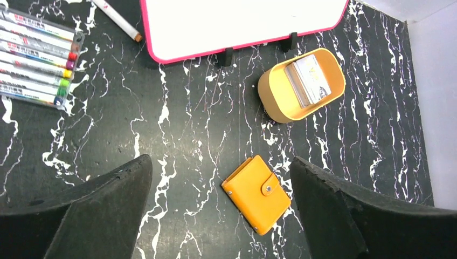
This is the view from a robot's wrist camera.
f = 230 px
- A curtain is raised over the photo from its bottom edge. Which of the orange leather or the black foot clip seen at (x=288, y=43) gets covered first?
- The orange leather
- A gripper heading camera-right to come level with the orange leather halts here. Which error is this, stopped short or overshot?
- Stopped short
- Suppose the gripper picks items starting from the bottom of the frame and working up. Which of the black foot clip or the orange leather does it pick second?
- The black foot clip
